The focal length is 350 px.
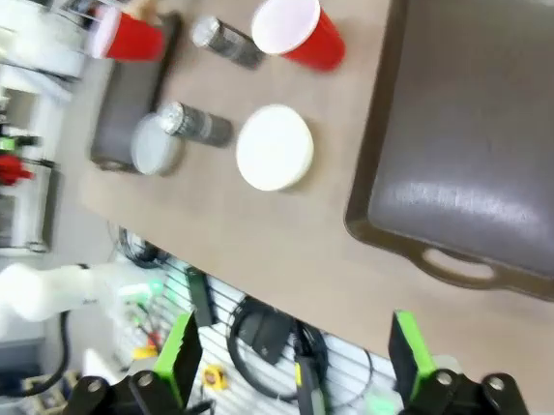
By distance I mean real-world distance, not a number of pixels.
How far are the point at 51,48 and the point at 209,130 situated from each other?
156.48 inches

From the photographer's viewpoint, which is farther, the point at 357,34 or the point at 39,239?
the point at 39,239

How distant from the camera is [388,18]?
39.1 cm

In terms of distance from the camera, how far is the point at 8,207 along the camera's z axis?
3.18m

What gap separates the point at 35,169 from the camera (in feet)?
10.98

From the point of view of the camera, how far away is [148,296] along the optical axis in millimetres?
873

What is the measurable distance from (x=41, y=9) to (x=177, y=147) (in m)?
3.99

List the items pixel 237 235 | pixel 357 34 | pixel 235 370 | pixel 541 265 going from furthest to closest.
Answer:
pixel 235 370
pixel 237 235
pixel 357 34
pixel 541 265

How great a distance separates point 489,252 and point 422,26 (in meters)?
0.29

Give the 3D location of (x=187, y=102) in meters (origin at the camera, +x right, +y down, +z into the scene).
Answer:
(-0.176, -0.206, 0.651)

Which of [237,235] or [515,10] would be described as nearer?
[515,10]

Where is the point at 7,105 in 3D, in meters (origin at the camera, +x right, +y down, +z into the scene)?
(-2.946, -1.134, 2.914)

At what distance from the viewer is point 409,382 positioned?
9.8cm

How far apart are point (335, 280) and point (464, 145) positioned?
230 millimetres

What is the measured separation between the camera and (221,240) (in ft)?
1.85

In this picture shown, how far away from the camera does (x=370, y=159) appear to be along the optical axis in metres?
0.41

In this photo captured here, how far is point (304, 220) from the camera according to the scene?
476 millimetres

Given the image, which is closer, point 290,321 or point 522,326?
point 522,326

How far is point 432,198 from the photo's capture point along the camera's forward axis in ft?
1.22

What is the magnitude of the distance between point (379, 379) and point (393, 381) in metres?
0.03

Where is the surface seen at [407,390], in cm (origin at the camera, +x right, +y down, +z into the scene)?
(4.3, 6.0, 9.9)

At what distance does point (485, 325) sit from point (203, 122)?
1.535ft

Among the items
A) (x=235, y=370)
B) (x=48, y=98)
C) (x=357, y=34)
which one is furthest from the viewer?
(x=48, y=98)
